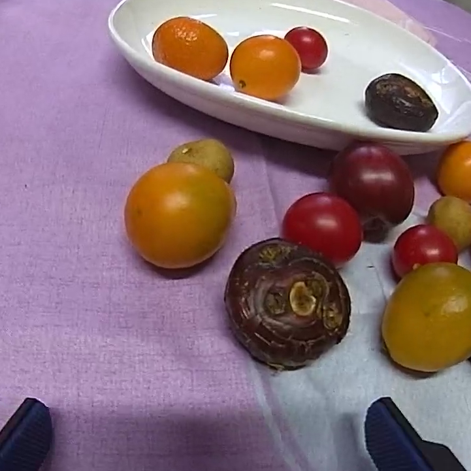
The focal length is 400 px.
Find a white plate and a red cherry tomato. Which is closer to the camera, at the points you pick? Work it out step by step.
White plate: at (265, 6), depth: about 28.4 cm
Red cherry tomato: at (319, 221), depth: about 13.9 cm
Compare the depths: 13.9 < 28.4
Closer: red cherry tomato
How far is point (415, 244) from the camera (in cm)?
14.3
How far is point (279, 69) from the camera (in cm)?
18.3
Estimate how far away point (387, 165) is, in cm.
14.6
